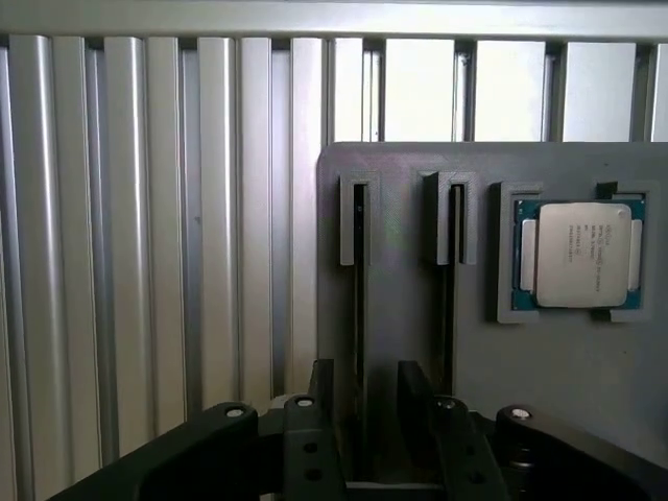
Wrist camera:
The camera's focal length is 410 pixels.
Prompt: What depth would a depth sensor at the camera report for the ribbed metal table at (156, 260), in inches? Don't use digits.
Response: seven inches

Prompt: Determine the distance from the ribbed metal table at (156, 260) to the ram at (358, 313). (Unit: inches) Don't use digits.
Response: four inches

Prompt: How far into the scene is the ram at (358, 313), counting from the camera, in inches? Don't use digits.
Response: seven inches

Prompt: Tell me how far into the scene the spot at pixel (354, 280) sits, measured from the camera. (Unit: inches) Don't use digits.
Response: seven inches

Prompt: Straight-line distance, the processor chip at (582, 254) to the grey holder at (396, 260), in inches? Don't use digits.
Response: three inches

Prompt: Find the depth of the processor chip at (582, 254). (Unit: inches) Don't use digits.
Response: six inches

